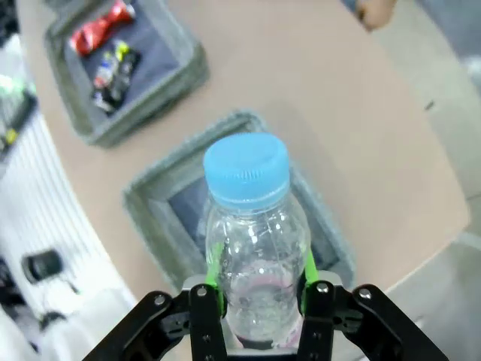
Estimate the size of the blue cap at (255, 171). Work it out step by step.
Physical span ≈ 3.0 cm
Opposite edges: (204, 171), (288, 171)
Span in the image = 288 - 204 = 84 px
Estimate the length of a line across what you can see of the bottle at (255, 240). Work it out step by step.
Physical span ≈ 4.4 cm
Opposite edges: (206, 242), (310, 239)
Span in the image = sqrt((310 - 206)^2 + (242 - 239)^2) = 104 px
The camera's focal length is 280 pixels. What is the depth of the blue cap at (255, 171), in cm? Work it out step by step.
Distance from the camera = focal length * physical span / span in the image = 280 * 3.0 / 84 = 10.0 cm
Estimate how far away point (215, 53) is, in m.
0.42
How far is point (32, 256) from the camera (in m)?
0.55
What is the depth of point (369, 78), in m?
0.39
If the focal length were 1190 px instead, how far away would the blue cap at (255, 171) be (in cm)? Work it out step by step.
Distance from the camera = focal length * physical span / span in the image = 1190 * 3.0 / 84 = 42.5 cm
